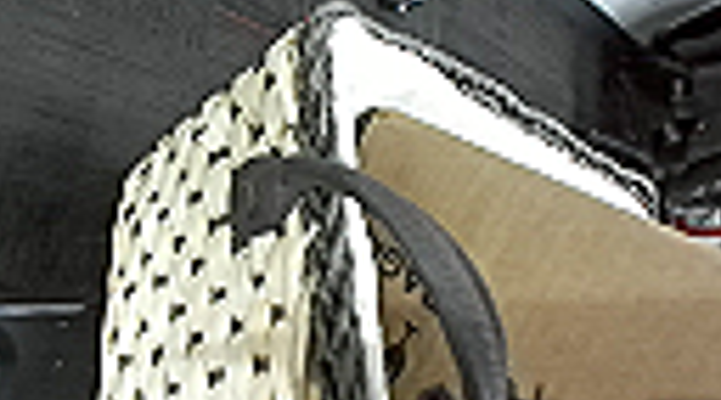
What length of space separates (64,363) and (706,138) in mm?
1579

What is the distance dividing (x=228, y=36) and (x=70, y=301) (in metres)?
0.536

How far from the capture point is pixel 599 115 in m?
1.900

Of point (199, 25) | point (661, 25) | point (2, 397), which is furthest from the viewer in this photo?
point (661, 25)

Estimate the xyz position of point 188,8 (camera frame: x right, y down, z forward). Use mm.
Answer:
(-311, -348, 912)

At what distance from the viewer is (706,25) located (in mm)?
1502

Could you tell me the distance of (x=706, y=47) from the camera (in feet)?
4.831

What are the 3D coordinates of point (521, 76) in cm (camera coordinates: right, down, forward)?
(50.3, -38.9, 157.2)

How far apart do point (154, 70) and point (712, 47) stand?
1529mm

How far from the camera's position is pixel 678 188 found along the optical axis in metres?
1.441

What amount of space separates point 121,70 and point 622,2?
5.114ft

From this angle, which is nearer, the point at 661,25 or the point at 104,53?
the point at 104,53

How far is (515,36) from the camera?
1.578m

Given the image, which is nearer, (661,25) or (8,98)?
(8,98)

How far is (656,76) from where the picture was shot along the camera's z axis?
6.655ft

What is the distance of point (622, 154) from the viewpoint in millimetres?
1742

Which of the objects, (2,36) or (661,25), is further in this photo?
(661,25)

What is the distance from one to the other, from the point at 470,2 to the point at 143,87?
98.3 cm

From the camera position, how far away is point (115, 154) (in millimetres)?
803

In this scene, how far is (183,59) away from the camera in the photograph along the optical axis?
35.17 inches

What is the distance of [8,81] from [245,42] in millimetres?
404

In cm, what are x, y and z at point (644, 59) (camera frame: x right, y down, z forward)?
(111.2, -55.1, 194.8)

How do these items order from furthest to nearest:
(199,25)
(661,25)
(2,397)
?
(661,25)
(199,25)
(2,397)
